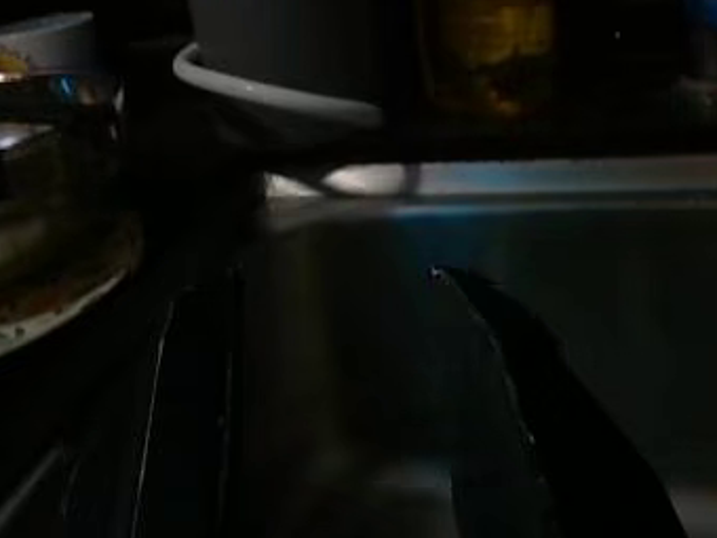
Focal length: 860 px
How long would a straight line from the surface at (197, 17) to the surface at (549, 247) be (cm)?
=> Approx. 23.7 cm
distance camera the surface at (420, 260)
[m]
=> Approx. 0.477 m
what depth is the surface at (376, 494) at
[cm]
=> Approx. 51.3 cm
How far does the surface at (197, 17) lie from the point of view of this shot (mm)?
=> Approx. 484 mm
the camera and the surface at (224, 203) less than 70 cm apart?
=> Yes
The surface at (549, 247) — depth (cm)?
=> Approx. 46.2 cm
